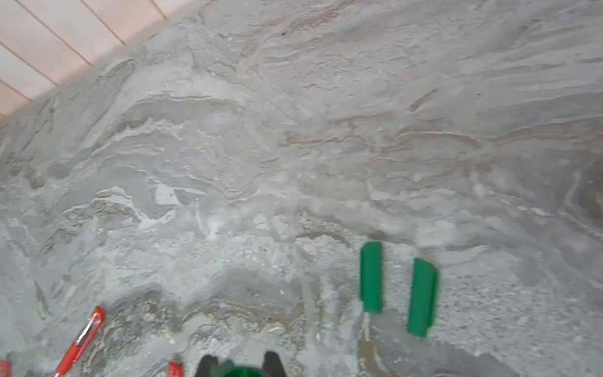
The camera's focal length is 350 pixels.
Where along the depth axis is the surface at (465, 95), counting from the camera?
About 10.5 inches.
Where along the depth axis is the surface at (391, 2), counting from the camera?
About 12.3 inches.
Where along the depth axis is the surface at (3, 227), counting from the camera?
About 16.3 inches.
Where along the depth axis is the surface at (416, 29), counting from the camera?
About 11.6 inches.
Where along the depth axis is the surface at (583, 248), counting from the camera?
About 8.7 inches.
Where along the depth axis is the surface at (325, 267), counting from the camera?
About 10.3 inches.
